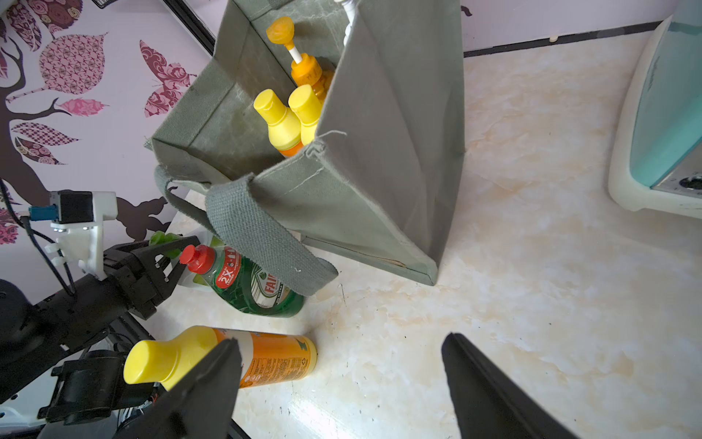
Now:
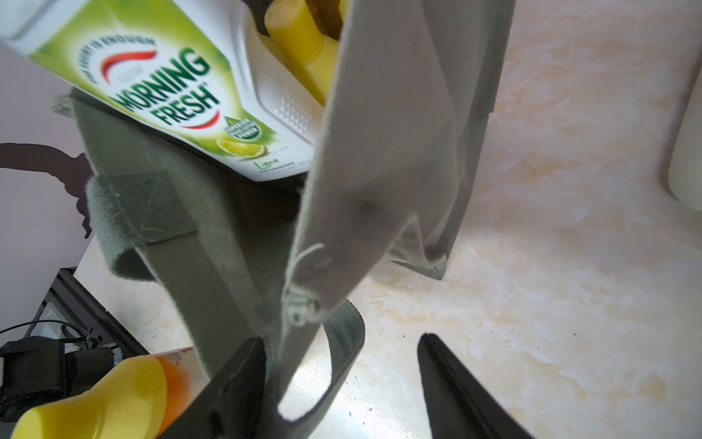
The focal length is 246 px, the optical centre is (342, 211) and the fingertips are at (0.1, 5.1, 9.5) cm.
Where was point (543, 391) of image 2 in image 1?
[528, 377]
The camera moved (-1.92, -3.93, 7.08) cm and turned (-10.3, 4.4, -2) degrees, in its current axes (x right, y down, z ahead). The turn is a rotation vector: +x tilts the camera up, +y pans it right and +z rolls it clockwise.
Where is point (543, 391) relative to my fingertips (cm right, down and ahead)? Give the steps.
Same point in image 1: (528, 377)
Lens distortion: small
With the camera's turn undone = (528, 377) rotated by (10.3, -4.4, 2) degrees = (480, 318)
Disparity in y = 318 − 391 = -73 px
Pixels from centre = 318 − 211 = 107 px
Depth = (focal length × move down − pixels from centre × move ahead) / disparity = (246 × (-3.93) − 107 × 7.08) / (-73) = (-966.78 − 757.56) / (-73) = -1724.34 / (-73) = 23.6 cm
Right of the camera ≈ 19.3 cm
Down from the camera ≈ 16.2 cm
From the fingertips = (right, down, depth) − fingertips = (19.3, 16.2, 23.6) − (0.1, 5.1, 9.5) = (19.2, 11.1, 14.1) cm
Between the fingers? no
